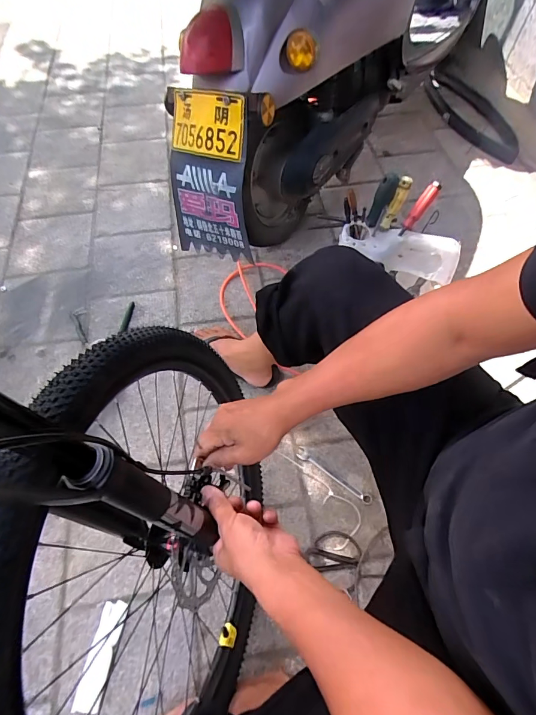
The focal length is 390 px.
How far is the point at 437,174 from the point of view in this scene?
136.7 cm

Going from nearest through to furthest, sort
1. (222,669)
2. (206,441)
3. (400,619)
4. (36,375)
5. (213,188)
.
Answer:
(400,619) → (206,441) → (222,669) → (213,188) → (36,375)

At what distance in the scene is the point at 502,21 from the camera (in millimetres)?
1544

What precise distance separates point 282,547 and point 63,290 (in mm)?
980

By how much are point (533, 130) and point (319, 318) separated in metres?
1.416

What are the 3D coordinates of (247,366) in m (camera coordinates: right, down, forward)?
(-0.047, 0.020, 0.909)

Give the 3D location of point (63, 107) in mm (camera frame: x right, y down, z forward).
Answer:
(-772, -942, 1471)

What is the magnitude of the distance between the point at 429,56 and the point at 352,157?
0.421 m

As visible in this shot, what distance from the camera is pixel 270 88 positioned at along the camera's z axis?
0.799m

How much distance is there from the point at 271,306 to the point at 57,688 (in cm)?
76.8

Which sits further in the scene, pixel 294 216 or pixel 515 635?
pixel 294 216

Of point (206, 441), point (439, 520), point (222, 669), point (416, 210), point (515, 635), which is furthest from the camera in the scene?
point (416, 210)

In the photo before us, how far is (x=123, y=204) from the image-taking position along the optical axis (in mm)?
1278

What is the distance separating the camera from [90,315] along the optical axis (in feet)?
3.479

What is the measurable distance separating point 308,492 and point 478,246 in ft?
2.944

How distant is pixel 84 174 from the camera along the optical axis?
1318 mm

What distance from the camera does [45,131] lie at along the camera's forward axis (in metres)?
1.405

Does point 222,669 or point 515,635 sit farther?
point 222,669

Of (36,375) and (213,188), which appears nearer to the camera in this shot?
(213,188)

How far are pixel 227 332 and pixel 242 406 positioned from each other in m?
0.522

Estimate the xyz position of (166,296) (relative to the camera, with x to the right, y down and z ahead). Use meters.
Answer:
(-0.285, -0.172, 1.094)

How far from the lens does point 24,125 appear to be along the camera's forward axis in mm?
1392

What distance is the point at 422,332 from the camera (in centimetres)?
39.4
